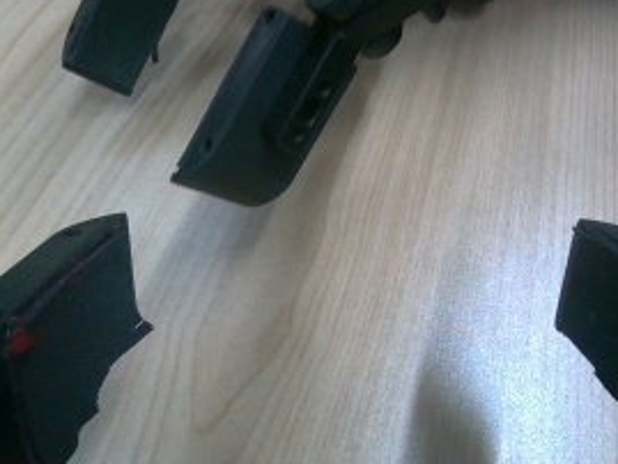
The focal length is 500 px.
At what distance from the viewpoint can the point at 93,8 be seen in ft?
0.481

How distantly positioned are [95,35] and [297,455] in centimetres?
13.2

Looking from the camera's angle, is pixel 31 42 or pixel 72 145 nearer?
pixel 72 145

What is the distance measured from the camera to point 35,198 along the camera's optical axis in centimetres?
15.2

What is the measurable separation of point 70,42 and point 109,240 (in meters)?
0.102

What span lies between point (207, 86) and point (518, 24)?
12.4cm

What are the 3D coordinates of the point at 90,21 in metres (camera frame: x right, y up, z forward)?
(-0.066, 0.063, 0.147)

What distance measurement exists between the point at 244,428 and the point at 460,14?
0.173 meters

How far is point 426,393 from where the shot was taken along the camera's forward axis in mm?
123

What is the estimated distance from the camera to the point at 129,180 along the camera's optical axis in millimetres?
156

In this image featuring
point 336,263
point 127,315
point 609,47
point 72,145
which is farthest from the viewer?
point 609,47

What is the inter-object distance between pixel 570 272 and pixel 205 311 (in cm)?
8.7

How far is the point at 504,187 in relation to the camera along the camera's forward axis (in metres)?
0.155

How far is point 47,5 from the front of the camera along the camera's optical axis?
20.1cm

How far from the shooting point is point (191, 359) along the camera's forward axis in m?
0.127

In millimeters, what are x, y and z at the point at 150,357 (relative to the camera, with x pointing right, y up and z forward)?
(-40, -32, 127)

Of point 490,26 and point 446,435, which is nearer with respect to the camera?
point 446,435

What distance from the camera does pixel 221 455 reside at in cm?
11.5

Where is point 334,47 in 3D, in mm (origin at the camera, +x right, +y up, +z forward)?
(5, 36, 96)

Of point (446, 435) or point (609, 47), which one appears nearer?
point (446, 435)

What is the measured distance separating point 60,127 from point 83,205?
0.036 meters

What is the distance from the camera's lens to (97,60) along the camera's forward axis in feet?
0.505

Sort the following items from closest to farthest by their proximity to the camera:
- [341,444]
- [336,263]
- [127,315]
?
[127,315] < [341,444] < [336,263]
